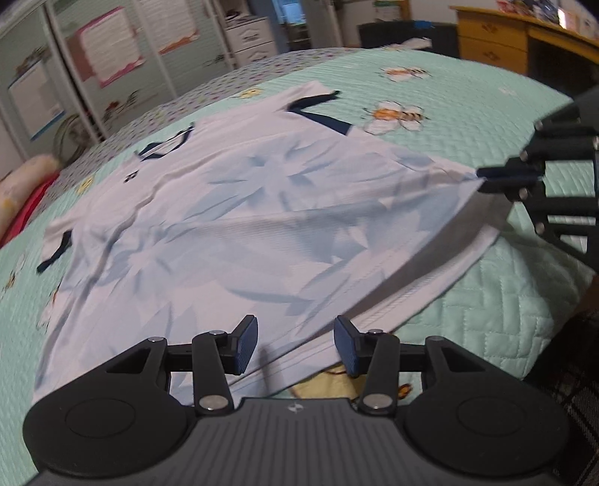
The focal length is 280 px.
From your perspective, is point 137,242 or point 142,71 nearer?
point 137,242

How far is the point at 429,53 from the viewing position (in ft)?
2.257

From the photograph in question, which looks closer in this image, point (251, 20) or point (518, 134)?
point (518, 134)

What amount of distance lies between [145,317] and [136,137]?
35.42 inches

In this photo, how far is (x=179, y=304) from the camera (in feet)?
0.714

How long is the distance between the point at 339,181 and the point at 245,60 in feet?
7.975

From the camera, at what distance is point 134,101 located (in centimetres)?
179.7

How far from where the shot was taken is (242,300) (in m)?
0.204

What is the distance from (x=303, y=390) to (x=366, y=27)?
207.2 centimetres

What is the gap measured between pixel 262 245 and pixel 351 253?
0.255 feet

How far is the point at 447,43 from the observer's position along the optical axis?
99.0 centimetres

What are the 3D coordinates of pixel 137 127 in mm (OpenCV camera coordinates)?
(-690, -552, 986)

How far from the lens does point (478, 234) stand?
18.5 cm

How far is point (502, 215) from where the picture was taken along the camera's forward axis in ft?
0.612

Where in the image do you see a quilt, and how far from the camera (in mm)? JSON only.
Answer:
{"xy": [486, 111], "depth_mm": 331}

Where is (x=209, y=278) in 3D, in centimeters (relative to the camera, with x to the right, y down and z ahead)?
(-7.3, 2.1, 23.0)

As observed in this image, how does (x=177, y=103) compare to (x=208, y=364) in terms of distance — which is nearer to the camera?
(x=208, y=364)

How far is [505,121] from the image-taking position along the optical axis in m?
0.301
